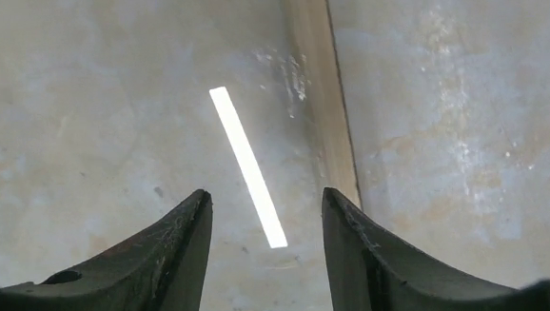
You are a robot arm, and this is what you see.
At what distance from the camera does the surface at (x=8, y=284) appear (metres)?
0.273 metres

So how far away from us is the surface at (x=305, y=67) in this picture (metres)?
0.189 metres

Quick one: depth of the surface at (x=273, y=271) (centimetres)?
22.9 centimetres

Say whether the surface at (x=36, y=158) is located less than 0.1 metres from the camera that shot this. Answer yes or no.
no

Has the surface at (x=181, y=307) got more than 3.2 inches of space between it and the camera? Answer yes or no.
yes

